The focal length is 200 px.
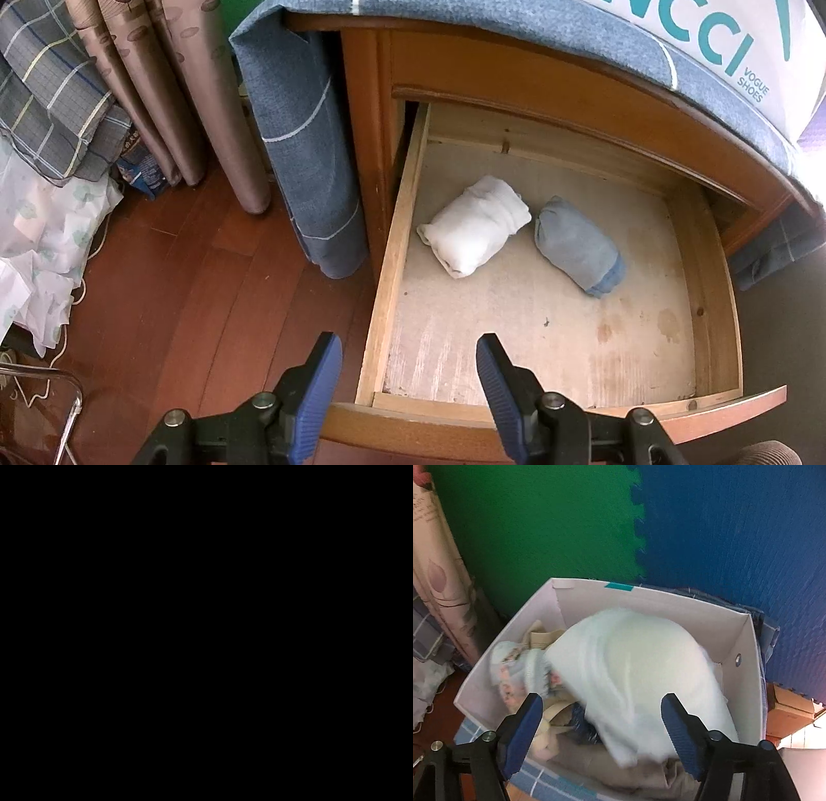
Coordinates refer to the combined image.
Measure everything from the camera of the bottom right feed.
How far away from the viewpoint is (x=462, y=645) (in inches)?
17.02

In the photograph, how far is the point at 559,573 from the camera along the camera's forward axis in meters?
0.502

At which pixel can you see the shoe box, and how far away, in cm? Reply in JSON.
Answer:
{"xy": [743, 651], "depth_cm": 21.6}

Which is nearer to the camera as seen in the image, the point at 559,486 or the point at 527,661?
the point at 527,661

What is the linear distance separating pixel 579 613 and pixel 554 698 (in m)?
0.165

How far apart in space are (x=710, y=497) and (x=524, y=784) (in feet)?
1.630

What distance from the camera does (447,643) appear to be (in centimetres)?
60.3

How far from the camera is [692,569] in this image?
368 mm

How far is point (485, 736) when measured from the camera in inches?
2.29

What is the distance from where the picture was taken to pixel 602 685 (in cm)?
14.9

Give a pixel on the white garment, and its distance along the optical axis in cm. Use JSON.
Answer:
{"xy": [644, 676], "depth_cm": 14.9}

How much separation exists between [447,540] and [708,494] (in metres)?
0.555

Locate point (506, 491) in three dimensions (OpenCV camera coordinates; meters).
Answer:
(-0.269, -0.360, 0.336)

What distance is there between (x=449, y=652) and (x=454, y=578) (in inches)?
20.60

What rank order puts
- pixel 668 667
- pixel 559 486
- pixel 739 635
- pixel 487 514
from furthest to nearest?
pixel 487 514
pixel 559 486
pixel 739 635
pixel 668 667

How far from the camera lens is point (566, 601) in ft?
0.980

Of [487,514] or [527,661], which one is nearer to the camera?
[527,661]

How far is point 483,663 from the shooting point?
0.173 meters

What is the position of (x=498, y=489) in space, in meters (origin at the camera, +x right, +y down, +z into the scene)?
(-0.296, -0.377, 0.330)
